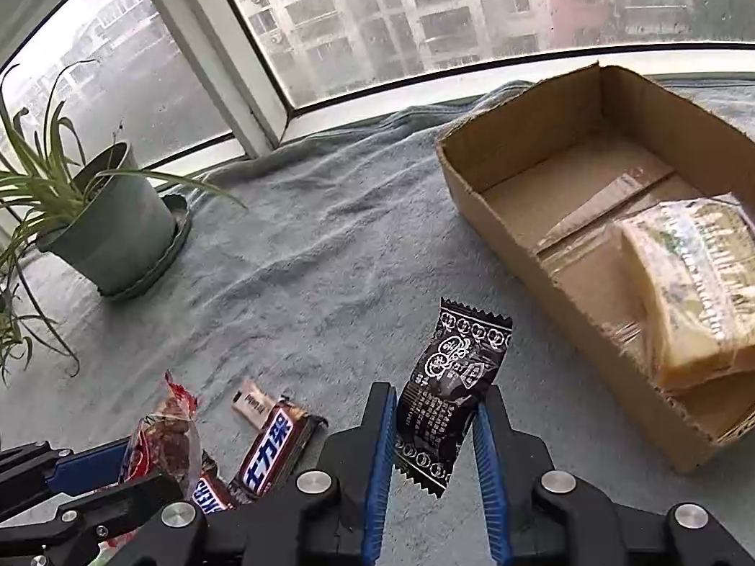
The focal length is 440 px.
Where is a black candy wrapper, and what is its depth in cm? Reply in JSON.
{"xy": [445, 392], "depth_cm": 11.3}
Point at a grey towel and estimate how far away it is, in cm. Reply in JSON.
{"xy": [297, 292], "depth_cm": 32.9}
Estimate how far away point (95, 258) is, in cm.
34.6
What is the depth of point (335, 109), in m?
0.446
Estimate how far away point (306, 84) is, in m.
0.437
